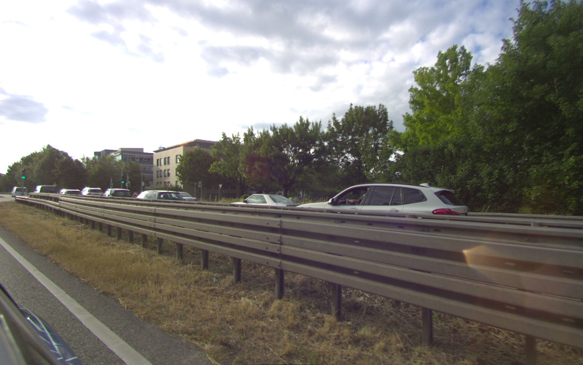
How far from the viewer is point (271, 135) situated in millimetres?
34749

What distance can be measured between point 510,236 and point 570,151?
16.1 metres

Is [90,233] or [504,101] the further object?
[504,101]

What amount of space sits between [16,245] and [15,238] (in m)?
1.64

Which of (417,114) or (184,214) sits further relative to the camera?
(417,114)

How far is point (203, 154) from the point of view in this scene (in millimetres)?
76273

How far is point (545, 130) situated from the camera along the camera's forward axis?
14.4 meters

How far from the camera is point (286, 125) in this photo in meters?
35.0

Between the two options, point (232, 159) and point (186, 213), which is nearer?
point (186, 213)

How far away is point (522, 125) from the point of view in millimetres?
14604

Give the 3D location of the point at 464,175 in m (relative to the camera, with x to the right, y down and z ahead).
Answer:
(10.03, -0.33, 17.08)

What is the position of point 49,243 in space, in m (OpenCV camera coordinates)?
(-6.33, 1.61, 8.08)

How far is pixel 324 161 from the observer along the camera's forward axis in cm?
3306

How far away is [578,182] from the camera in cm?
1366

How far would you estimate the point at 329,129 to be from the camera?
36.5 m

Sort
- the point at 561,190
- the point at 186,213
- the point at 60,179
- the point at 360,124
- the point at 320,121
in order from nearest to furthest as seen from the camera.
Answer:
1. the point at 186,213
2. the point at 561,190
3. the point at 360,124
4. the point at 320,121
5. the point at 60,179

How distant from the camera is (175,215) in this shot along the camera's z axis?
6022 millimetres

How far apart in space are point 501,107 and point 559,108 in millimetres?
2744

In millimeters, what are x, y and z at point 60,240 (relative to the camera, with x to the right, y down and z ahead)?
(-6410, 1606, 8562)

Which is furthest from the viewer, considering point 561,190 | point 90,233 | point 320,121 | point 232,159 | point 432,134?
point 232,159

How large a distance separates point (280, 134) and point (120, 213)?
87.7ft

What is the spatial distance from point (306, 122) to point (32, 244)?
3060 centimetres

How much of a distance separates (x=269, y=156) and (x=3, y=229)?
23.6m
